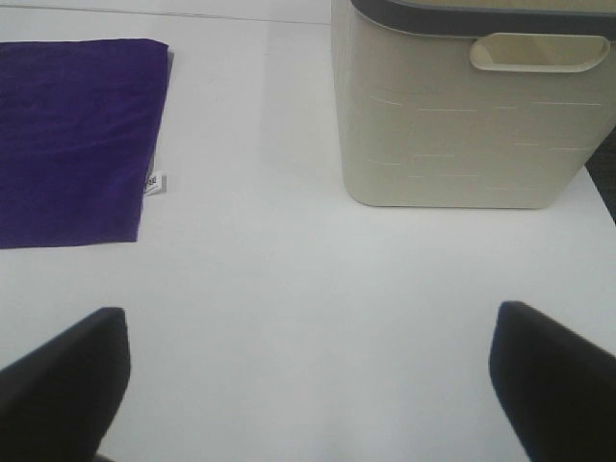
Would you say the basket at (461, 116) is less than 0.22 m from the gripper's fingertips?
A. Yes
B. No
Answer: B
